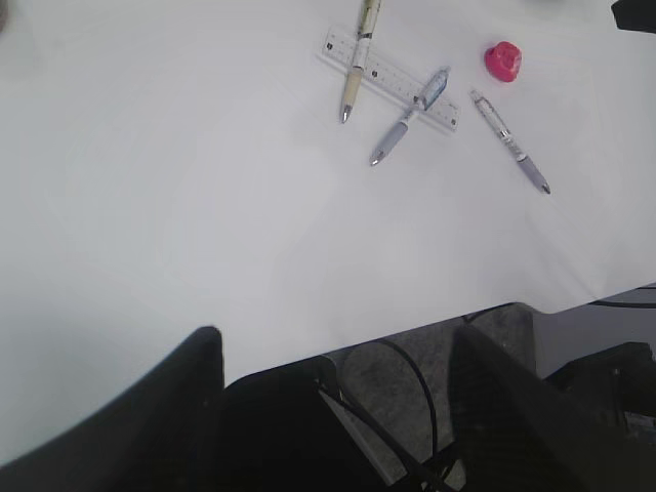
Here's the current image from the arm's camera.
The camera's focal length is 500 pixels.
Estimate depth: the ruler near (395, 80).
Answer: The depth of the ruler near (395, 80) is 506 mm.
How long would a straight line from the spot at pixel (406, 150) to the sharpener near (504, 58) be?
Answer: In the real scene, the spot at pixel (406, 150) and the sharpener near (504, 58) are separated by 172 mm, point to point.
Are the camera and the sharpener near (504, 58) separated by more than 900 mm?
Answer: No.
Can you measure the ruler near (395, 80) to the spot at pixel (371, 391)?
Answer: Taking depth into account, the ruler near (395, 80) and the spot at pixel (371, 391) are 1128 mm apart.
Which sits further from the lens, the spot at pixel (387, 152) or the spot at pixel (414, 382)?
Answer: Between the spot at pixel (387, 152) and the spot at pixel (414, 382), the one that lies farther from the camera is the spot at pixel (414, 382).
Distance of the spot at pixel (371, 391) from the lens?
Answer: The spot at pixel (371, 391) sits 1451 mm from the camera.
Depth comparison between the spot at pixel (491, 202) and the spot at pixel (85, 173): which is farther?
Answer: Comparing the spot at pixel (85, 173) and the spot at pixel (491, 202), the more distant object is the spot at pixel (491, 202).
